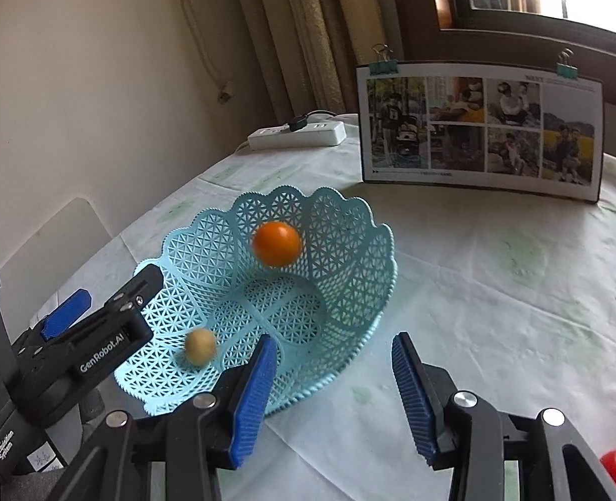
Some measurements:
1. How much is the distance from the blue lattice basket at [352, 292] to the point at [250, 27] (inches)? A rough figure will do.
33
2. What's the depth of the small tan fruit at [200, 347] in this frame (inches)? A rough figure will do.
8
3. Give me the range from the camera to the blue lattice basket at [352, 292]. I need it in inches. A rough figure will do.
9
4. what depth is the point at [419, 491] at
I need it in inches. A rough figure will do.
5
5. Guess how far the point at [268, 151] is from the lens. I need it in inches. A rough figure will do.
21
6. Give the 3D distance separating the point at [434, 93] and the small tan fruit at [200, 347]. I need it in inches. A rough figure will do.
13
7. Identify whichever of the point at [434, 93] and the point at [209, 12] lies farther from the camera.
point at [209, 12]
8. Let me check the distance from the point at [209, 12] to the point at [442, 335]. I need it in inches. A rough figure will do.
37
